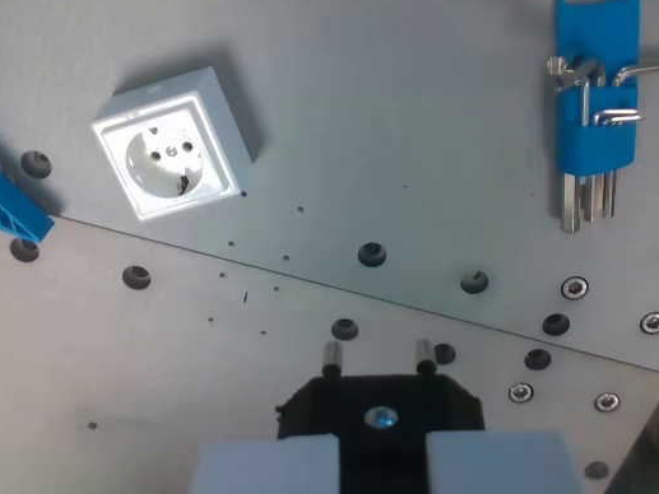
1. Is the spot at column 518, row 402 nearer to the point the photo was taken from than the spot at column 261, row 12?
No
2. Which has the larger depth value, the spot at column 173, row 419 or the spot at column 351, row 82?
That would be the spot at column 173, row 419.
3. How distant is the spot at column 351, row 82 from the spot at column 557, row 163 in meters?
I'd say 0.131 m.
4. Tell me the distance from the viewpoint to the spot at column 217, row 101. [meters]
Roughly 0.432 m from the viewpoint.
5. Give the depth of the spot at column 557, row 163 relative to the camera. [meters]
It's roughly 0.456 m from the lens.
